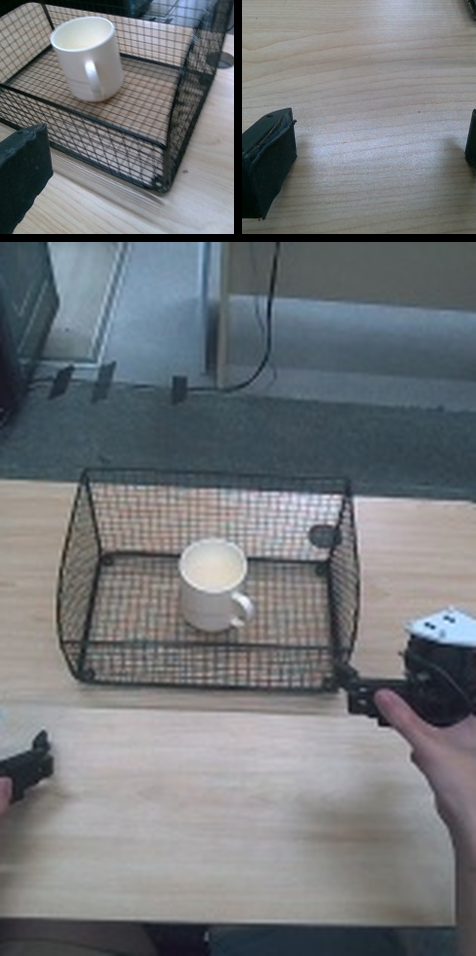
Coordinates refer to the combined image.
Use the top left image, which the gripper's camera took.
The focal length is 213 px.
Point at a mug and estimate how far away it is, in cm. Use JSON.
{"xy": [89, 58], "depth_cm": 24.9}
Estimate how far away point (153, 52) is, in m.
0.390
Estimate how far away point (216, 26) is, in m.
0.204
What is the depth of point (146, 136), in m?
0.274
